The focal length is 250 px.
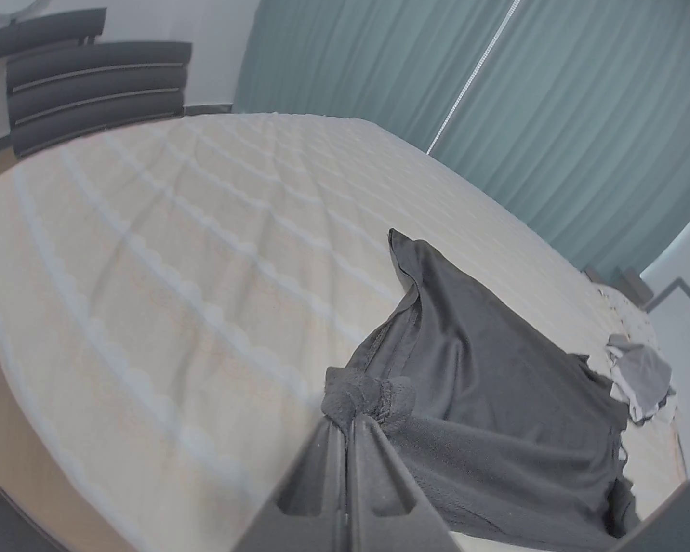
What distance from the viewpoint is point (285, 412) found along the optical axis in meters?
0.159

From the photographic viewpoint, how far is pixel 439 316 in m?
0.269

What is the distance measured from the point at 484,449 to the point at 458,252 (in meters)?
0.360

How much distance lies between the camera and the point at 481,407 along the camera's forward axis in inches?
8.06

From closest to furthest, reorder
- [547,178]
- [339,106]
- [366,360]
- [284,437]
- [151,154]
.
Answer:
[284,437], [366,360], [151,154], [547,178], [339,106]

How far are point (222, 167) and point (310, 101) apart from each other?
1.679 metres

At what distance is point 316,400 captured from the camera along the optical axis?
174 mm

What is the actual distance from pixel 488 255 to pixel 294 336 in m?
0.501

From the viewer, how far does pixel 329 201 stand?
0.389 m

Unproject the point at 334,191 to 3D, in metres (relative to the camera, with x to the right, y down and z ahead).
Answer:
(-0.018, -0.145, 0.421)

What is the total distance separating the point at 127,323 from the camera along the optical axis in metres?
0.149

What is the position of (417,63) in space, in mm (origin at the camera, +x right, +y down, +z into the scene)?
(426, -1277, 1210)

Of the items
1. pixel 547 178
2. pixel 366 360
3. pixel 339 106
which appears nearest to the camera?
pixel 366 360

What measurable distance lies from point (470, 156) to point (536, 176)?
42.3 cm

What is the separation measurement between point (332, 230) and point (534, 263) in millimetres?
716

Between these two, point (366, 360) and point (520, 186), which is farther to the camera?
point (520, 186)

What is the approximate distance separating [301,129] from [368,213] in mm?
402

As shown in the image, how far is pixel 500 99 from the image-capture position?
1.117 meters

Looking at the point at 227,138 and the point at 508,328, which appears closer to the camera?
the point at 508,328

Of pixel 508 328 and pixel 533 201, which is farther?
pixel 533 201

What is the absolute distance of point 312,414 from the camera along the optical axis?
163 millimetres

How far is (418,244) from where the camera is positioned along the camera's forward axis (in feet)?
1.162

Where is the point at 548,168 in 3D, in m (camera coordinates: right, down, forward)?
(1.200, -0.656, 1.173)
